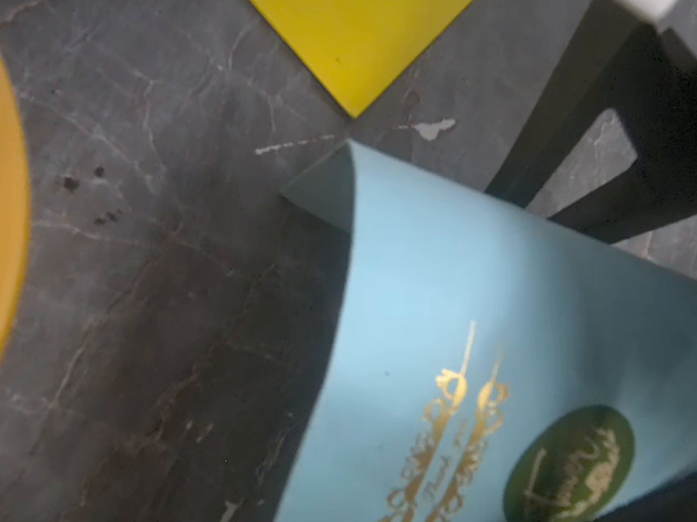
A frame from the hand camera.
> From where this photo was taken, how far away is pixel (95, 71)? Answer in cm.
14.0 centimeters
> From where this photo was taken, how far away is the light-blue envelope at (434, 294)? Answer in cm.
8.6 centimeters
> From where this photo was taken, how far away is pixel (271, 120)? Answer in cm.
15.4 centimeters
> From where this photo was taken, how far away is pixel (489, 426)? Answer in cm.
8.9 centimeters
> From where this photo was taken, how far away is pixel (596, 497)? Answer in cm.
9.9 centimeters
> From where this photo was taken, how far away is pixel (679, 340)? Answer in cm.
10.2 centimeters
